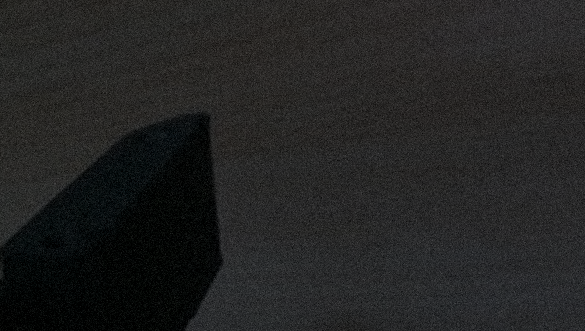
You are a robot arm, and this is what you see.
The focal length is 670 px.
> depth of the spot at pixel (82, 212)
7.6 centimetres
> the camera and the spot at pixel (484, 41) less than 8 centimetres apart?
No
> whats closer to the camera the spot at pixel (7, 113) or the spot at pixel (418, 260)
The spot at pixel (418, 260)
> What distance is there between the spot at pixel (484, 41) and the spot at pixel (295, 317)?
7.0 centimetres
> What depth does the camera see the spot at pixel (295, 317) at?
12.4 centimetres
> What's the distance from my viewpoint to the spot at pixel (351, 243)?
12.8 centimetres
